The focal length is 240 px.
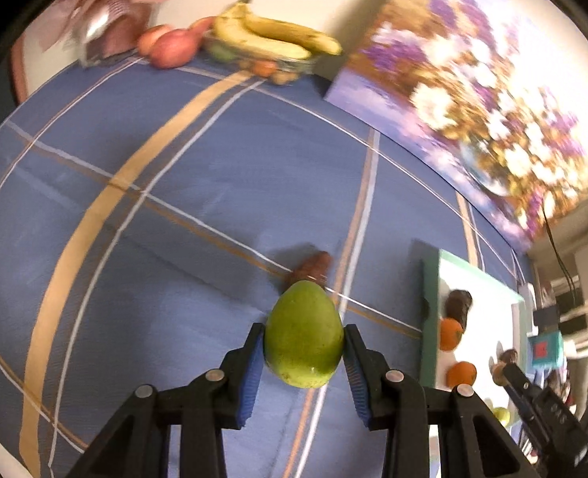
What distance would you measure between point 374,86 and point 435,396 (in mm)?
394

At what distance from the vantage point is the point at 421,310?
0.757ft

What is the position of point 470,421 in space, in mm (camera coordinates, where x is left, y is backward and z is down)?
(-53, -42, 53)

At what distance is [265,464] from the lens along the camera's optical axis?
121 millimetres

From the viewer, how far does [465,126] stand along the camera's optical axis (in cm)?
30.1

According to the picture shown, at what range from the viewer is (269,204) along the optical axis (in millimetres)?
221

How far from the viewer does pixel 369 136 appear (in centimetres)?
34.0

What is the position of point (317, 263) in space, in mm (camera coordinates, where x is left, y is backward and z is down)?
(-18, -186, 19)

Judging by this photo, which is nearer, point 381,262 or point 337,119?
point 381,262

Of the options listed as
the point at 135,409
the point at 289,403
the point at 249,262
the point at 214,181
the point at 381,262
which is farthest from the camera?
the point at 381,262

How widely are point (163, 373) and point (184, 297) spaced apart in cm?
5.9

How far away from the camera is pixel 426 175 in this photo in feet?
1.17

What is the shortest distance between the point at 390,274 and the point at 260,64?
1.173 feet

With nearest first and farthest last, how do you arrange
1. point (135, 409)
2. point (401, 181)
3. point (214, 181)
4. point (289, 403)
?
point (135, 409)
point (289, 403)
point (214, 181)
point (401, 181)

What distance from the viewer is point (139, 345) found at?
0.439 ft

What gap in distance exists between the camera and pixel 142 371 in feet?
0.41

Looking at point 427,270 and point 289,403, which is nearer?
point 289,403

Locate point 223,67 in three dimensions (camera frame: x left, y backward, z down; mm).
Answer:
(115, -314, -284)

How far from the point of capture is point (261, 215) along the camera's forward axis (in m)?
0.21

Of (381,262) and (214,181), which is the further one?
(381,262)

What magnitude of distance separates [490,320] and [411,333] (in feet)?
0.64

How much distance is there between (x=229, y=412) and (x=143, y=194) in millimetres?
192

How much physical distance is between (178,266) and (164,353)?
2.60 inches
